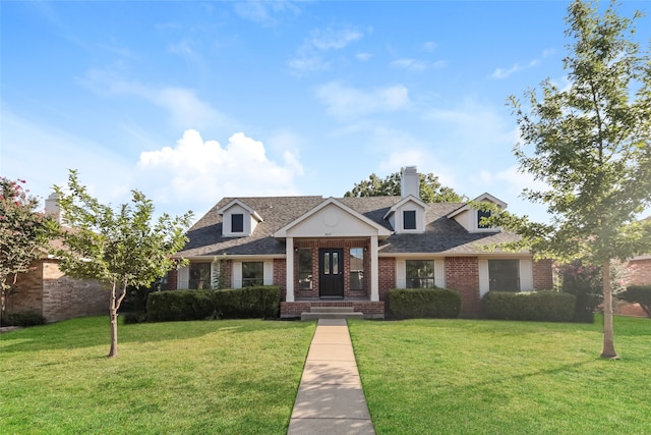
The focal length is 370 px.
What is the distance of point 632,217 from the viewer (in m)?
7.43

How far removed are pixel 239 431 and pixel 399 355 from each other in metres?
4.55

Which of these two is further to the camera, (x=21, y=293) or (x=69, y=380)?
(x=21, y=293)

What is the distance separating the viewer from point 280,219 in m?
20.0

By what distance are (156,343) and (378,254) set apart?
378 inches

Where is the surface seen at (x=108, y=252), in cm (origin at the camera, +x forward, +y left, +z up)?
(832, 493, -79)

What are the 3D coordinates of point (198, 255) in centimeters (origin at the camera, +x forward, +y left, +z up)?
(1656, 573, -170)

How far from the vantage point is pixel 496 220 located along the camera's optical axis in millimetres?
8719

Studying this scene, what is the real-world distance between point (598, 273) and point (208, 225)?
18168 mm

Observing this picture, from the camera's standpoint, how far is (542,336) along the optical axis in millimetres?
10578

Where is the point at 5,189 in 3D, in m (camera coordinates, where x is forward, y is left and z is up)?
(13.96, 12.20, 1.05)

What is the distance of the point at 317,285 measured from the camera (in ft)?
56.3

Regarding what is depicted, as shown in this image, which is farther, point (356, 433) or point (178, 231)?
point (178, 231)

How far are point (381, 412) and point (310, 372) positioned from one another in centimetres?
222

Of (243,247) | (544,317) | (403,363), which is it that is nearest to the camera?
(403,363)

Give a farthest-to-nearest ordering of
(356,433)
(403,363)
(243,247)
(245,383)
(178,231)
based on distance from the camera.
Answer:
(243,247), (178,231), (403,363), (245,383), (356,433)

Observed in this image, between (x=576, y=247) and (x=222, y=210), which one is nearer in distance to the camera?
(x=576, y=247)

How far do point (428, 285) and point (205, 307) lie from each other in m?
9.70

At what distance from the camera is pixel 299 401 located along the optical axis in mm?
5492

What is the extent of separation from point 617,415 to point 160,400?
6564 millimetres

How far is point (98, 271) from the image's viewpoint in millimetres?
8141

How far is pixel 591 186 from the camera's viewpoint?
777 centimetres

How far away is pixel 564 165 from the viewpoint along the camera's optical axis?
7.90 metres
